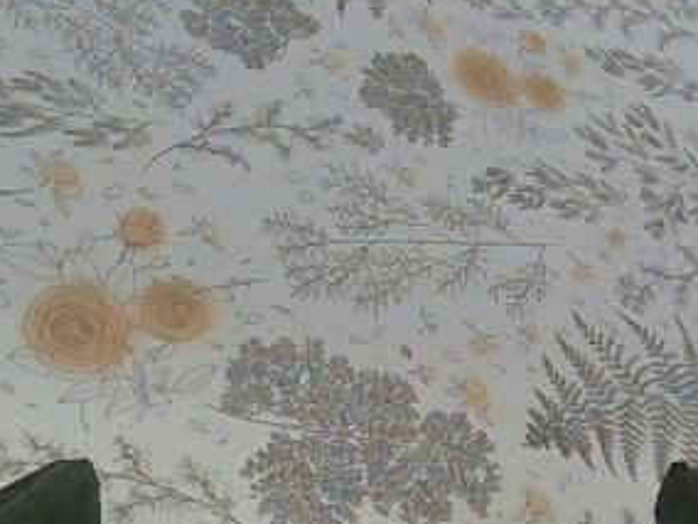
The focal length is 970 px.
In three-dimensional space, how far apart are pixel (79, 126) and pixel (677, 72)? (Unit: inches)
About 16.0 inches.
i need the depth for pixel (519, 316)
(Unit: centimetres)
About 47.7 centimetres.
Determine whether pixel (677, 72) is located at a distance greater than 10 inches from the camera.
Yes.
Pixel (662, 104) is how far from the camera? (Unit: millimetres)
About 622 millimetres.
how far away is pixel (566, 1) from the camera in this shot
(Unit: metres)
About 0.633 metres.
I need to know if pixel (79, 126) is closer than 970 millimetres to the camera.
Yes.
